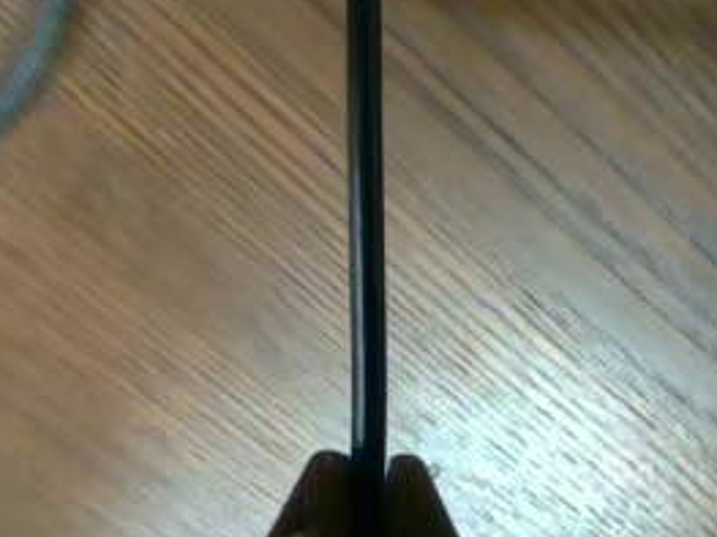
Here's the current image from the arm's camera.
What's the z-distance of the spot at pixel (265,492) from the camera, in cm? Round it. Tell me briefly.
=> The range from the camera to the spot at pixel (265,492) is 17cm.
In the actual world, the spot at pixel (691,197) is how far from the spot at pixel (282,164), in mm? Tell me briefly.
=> The spot at pixel (691,197) and the spot at pixel (282,164) are 60mm apart.
